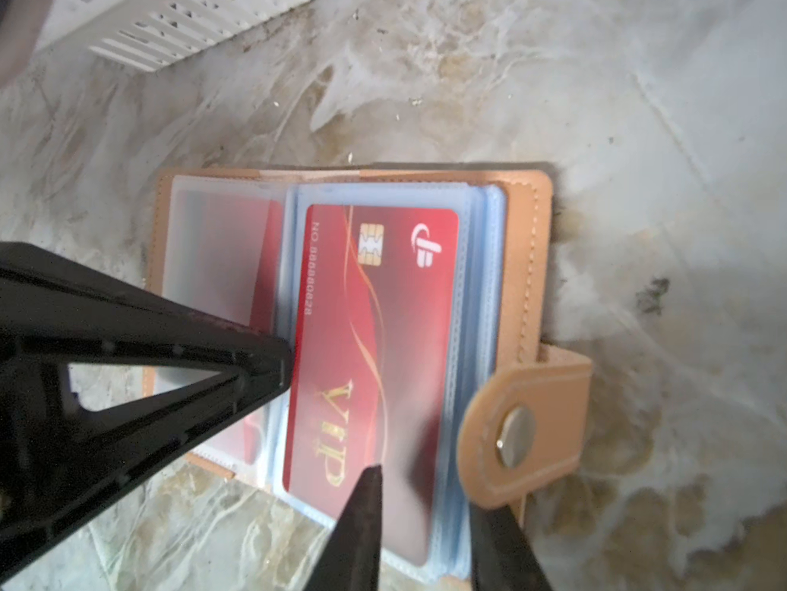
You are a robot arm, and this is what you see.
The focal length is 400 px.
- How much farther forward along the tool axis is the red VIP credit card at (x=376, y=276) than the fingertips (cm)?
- 3.7 cm
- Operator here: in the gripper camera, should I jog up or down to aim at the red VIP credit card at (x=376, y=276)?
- Up
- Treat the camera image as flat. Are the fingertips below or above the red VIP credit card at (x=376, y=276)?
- Below
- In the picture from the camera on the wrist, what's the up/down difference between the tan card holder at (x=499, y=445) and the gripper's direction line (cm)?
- Up: 2.7 cm
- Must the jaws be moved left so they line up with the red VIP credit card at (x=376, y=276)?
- Yes
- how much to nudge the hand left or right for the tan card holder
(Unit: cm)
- Right: 1.3 cm
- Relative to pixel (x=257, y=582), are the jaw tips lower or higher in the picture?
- Higher
